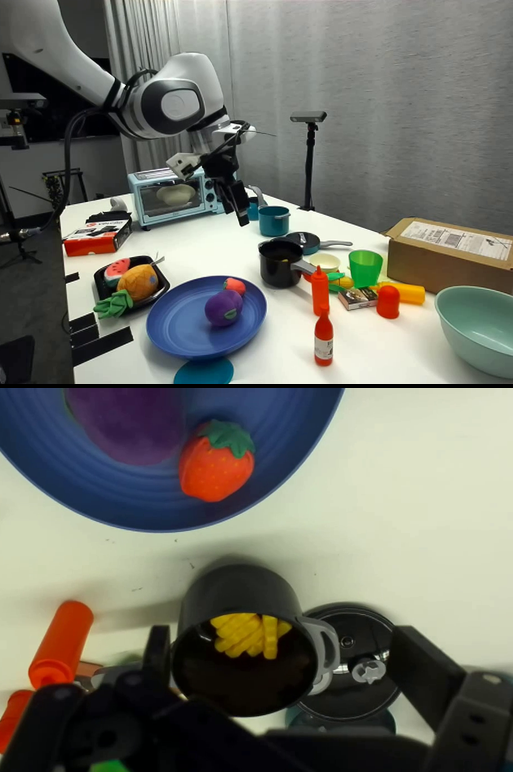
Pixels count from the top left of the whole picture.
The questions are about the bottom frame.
Planning a pinch grasp on the strawberry at [217, 466]: how wide is it? Around 4.7cm
distance from camera to the black pot at [238, 593]? Around 30.8cm
how far is it the partly cut-off eggplant at [136, 427] to the black pot at [238, 593] Around 14.4cm
